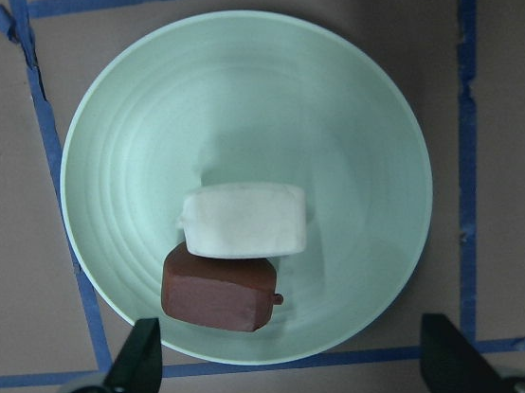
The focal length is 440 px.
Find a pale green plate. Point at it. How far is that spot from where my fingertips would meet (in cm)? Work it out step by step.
Where the fingertips would meet: pixel (287, 329), depth ≈ 16.0 cm
Pale green plate: pixel (228, 95), depth ≈ 24.4 cm
Ahead = object depth - fingertip depth = 24.4 - 16.0 = 8.4 cm
Right of the fingertips ≈ -2.6 cm
Down from the fingertips ≈ -10.0 cm
Total distance = √(ahead² + right² + down²) = √(8.4² + (-2.6)² + (-10.0)²) = 13.3 cm
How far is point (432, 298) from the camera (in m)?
0.275
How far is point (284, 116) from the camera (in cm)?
24.6
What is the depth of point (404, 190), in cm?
24.3
